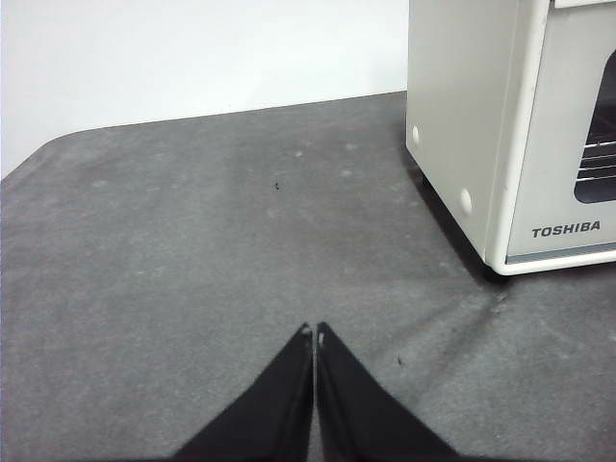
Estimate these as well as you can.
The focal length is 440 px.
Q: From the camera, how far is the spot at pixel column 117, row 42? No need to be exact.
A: Around 25 in.
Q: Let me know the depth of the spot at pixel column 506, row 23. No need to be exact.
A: Around 8 in.
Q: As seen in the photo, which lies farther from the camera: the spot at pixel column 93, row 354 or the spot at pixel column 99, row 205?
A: The spot at pixel column 99, row 205.
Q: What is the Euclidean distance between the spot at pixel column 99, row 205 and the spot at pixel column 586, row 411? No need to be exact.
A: Around 18 in.
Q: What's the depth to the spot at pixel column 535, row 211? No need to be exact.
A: Around 10 in.
